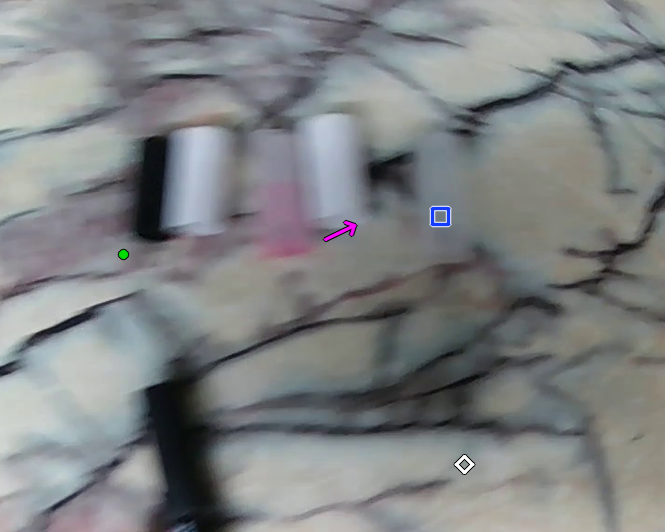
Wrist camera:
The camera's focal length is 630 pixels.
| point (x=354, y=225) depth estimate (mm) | 184 |
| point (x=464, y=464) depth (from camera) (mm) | 166 |
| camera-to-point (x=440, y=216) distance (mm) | 181 |
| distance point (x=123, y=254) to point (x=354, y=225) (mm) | 74 |
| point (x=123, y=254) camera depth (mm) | 194 |
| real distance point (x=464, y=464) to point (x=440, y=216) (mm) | 71 |
